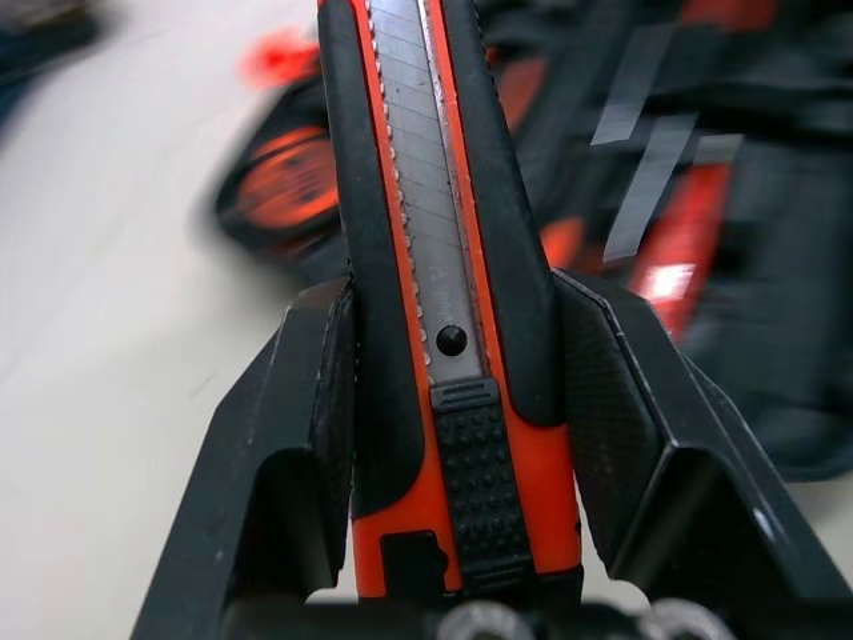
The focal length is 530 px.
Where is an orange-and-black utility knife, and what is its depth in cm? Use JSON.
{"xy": [467, 507], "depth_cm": 7.8}
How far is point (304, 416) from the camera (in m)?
0.060
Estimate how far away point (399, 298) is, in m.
0.089
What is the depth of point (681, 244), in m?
0.226
